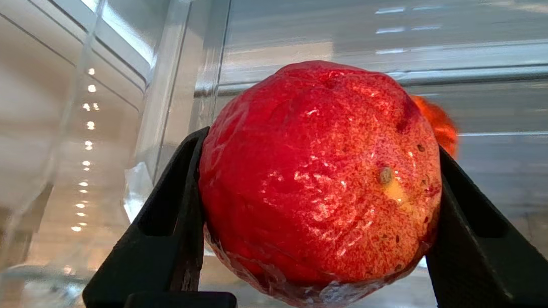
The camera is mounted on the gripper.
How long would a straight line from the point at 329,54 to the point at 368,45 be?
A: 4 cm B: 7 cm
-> A
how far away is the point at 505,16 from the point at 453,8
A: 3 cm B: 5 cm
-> B
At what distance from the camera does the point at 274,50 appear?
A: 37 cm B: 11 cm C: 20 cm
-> A
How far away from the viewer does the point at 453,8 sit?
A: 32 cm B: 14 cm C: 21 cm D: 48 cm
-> A
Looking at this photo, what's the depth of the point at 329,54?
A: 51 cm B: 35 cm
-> B
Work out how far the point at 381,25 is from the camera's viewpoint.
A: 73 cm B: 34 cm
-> B
